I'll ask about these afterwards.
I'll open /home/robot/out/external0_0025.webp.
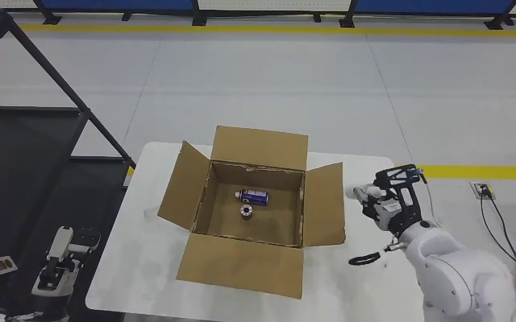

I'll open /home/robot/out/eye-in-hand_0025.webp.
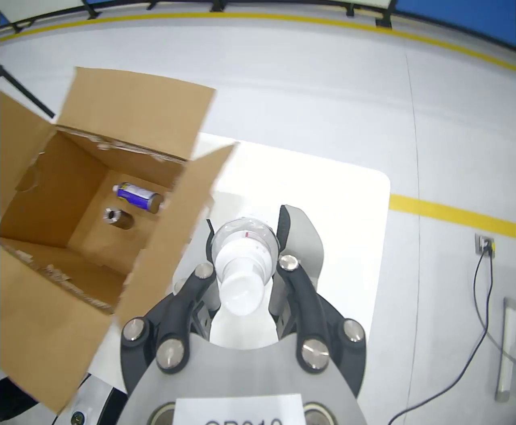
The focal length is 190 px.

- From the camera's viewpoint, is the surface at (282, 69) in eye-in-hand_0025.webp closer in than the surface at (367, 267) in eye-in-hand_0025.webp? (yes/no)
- no
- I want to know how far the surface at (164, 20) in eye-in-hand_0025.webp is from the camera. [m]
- 1.74 metres
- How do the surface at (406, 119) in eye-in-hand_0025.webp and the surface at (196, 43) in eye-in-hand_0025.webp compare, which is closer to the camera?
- the surface at (406, 119) in eye-in-hand_0025.webp
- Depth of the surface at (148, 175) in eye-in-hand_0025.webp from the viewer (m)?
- 0.42 metres
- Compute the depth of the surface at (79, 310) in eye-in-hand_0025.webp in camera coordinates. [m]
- 0.23 metres
